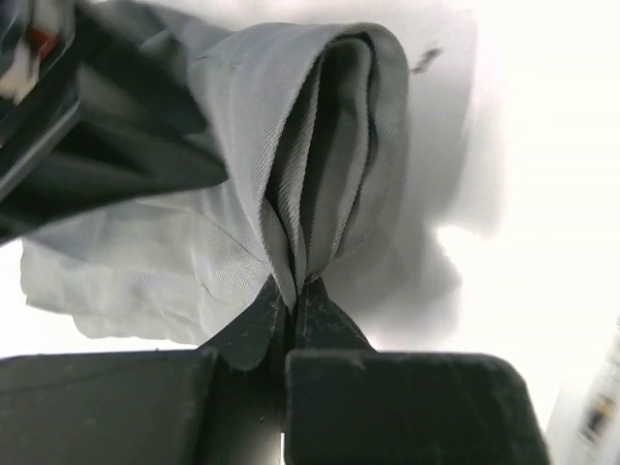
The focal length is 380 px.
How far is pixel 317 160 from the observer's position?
0.131m

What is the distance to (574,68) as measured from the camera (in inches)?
5.03

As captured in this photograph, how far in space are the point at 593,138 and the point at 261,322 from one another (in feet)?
0.431

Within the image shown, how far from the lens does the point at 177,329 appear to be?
240 mm

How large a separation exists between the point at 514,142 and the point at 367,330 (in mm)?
122

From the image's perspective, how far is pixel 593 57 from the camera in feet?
0.409

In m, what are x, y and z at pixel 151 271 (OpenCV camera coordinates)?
(-0.098, 0.020, 0.229)

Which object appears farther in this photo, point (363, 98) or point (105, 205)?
point (105, 205)

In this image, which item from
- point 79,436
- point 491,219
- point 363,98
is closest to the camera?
point 79,436

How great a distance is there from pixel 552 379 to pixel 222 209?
0.176 metres

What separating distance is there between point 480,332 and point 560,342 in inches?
1.28

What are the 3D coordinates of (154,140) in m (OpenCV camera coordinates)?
(-0.063, -0.039, 0.151)

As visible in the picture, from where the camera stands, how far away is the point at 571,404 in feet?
0.573

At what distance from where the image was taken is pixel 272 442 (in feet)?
0.234

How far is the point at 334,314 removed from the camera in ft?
0.323

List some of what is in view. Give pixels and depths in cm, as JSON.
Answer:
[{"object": "grey skirt", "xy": [329, 135], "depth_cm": 13.2}]

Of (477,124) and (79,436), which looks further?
(477,124)

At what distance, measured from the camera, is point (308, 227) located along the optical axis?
0.124 m
